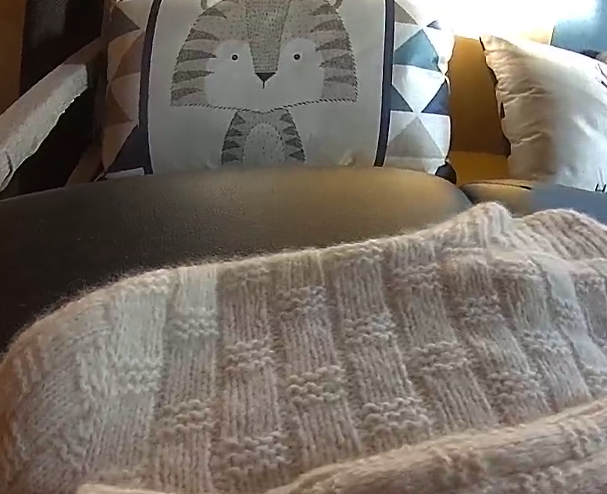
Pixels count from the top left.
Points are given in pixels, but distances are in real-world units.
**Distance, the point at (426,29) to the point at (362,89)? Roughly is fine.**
14 centimetres

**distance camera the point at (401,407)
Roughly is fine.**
14 centimetres

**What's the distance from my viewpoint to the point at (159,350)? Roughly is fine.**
16 centimetres

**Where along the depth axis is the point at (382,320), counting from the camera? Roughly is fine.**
17 centimetres

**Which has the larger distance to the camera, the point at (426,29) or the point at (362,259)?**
the point at (426,29)

